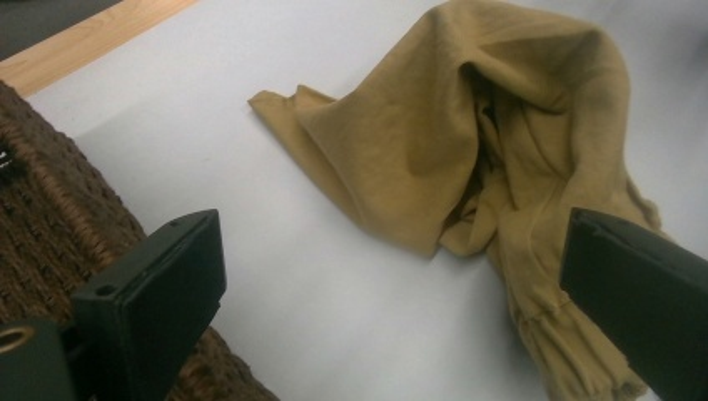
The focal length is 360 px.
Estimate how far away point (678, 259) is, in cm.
6.6
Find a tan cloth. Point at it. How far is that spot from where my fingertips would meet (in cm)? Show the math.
Where the fingertips would meet: at (385, 224), depth ≈ 11.4 cm
Tan cloth: at (456, 154), depth ≈ 20.5 cm
Ahead = object depth - fingertip depth = 20.5 - 11.4 = 9.1 cm
Right of the fingertips ≈ 4.8 cm
Down from the fingertips ≈ -3.3 cm
Straight-line distance = √(ahead² + right² + down²) = √(9.1² + 4.8² + (-3.3)²) = 10.8 cm
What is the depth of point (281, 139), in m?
0.282
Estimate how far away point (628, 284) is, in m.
0.072
